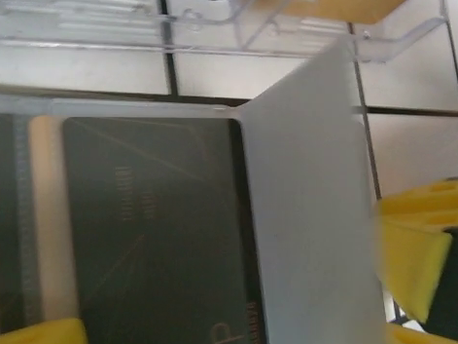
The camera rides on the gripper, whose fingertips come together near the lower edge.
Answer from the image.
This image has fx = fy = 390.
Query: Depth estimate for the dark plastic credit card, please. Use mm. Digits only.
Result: 106
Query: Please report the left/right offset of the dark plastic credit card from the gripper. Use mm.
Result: left by 17
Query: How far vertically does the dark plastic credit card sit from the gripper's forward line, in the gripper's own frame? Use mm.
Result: up by 6
